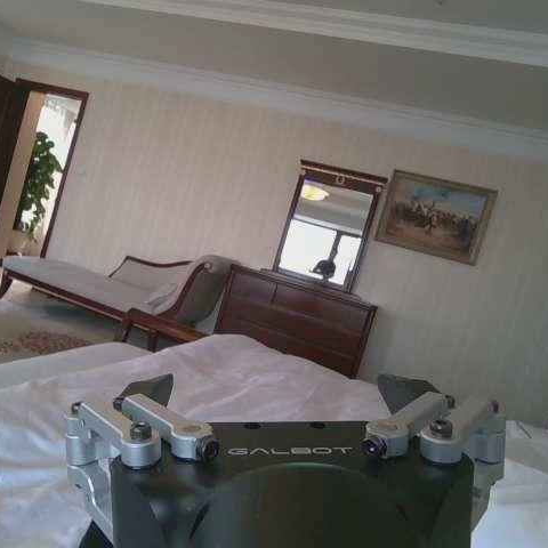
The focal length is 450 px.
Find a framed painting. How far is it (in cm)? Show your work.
Pixel: (435, 217)
Edge pixels: (384, 203), (485, 228)
Apparent span = sqrt((485 - 384)^2 + (228 - 203)^2) = 104 px
Physical span ≈ 78.3 cm
Distance from the camera = focal length * physical span / apparent span = 450 * 78.3 / 104 = 338.8 cm
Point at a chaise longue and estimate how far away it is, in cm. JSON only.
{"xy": [90, 284], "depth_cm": 366.3}
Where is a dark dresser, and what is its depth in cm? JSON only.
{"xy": [295, 324], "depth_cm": 335.2}
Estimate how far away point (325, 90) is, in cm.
371.5
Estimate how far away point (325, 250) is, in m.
3.75
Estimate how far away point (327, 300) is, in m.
3.29
